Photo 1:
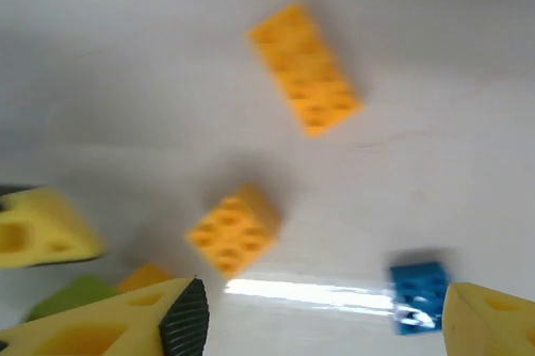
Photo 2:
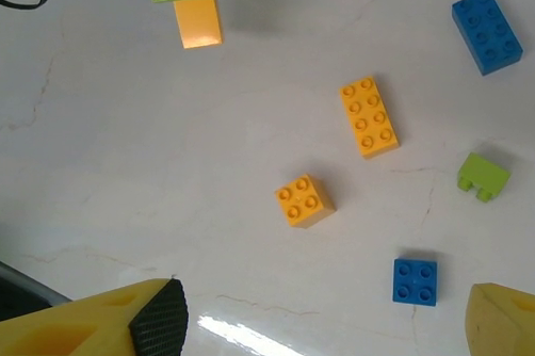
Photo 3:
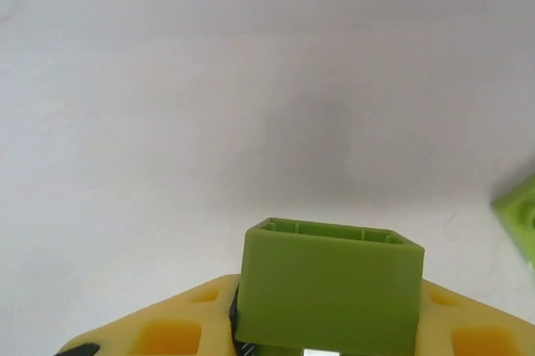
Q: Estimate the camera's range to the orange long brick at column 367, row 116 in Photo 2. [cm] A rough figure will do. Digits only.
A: 35
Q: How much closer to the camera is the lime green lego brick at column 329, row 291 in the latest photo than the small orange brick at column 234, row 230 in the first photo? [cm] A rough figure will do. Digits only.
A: 13
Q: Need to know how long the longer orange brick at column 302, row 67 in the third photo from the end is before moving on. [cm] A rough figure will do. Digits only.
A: 6
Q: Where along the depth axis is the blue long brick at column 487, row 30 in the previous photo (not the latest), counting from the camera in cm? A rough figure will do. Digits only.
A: 33
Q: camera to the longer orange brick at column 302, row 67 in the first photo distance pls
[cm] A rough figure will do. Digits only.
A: 21
